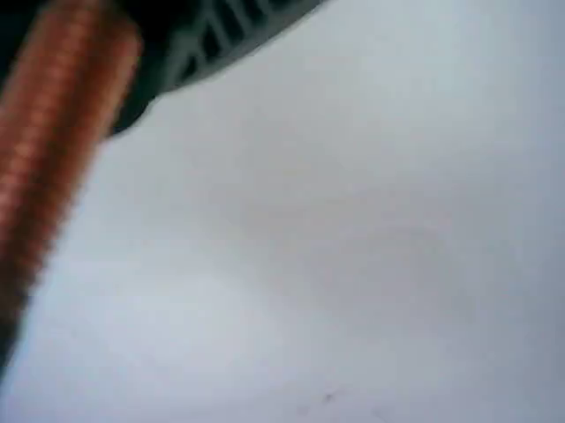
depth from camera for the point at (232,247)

About 160 mm.

